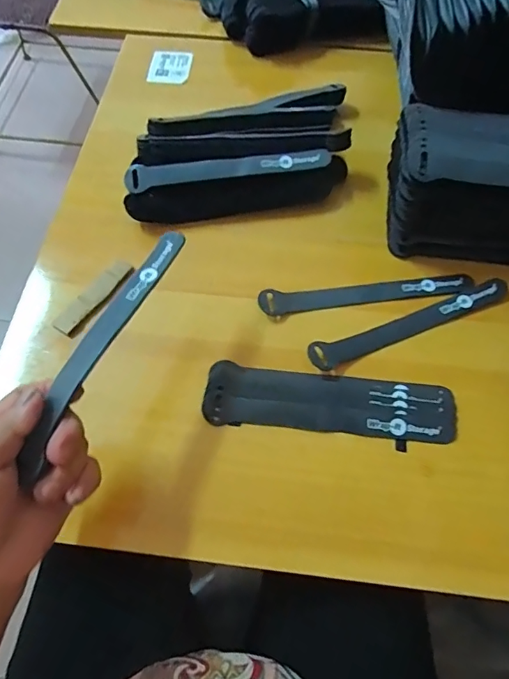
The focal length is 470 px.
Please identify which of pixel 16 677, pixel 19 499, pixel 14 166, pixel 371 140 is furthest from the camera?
pixel 14 166

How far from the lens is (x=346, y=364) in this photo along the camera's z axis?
39.6 cm

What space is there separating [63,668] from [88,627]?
0.04 meters

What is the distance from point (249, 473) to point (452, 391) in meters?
0.18

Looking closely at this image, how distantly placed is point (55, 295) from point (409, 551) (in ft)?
1.18

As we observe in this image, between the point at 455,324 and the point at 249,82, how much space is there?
1.355 feet

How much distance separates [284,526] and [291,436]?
0.221 ft

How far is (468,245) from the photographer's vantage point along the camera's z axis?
1.415 feet

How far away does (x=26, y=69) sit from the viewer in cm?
145.3

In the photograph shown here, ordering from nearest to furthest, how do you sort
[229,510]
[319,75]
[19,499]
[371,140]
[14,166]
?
[19,499] < [229,510] < [371,140] < [319,75] < [14,166]

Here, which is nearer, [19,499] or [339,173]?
[19,499]

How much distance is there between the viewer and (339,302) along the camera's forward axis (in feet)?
1.40

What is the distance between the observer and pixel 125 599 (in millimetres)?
467

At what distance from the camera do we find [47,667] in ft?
1.37

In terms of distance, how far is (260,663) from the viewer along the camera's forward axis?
342 mm

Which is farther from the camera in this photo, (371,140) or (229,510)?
(371,140)

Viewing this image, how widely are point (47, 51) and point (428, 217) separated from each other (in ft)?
5.53

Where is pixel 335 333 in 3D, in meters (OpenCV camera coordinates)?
(0.071, -0.005, 0.411)

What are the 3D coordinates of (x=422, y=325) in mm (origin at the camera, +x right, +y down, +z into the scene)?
(149, -12, 417)

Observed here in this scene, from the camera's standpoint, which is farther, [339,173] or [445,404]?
[339,173]

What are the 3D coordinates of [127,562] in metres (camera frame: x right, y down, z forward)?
(-0.128, 0.225, 0.473)

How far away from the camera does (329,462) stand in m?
0.37

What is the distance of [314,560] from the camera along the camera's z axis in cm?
34.4
